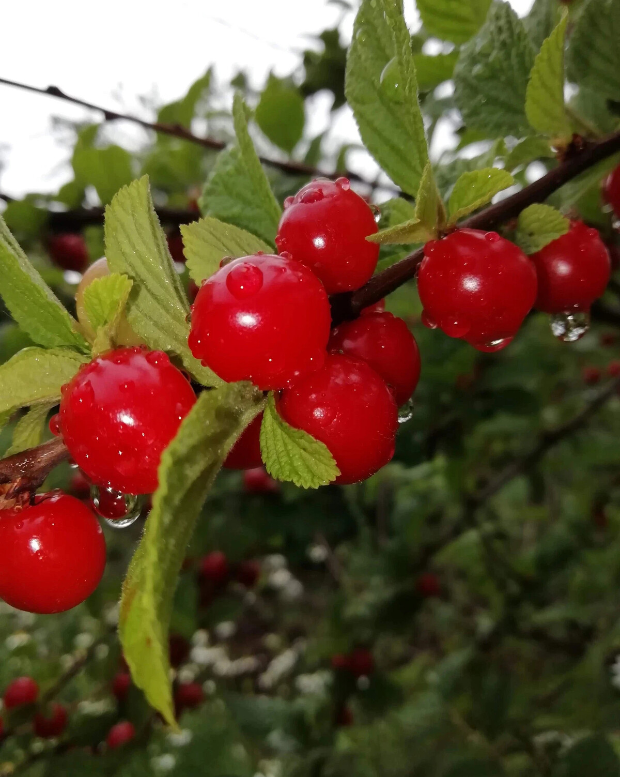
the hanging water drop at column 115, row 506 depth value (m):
0.098
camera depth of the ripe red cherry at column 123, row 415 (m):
0.082
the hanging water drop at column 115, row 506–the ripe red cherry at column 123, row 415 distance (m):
0.019
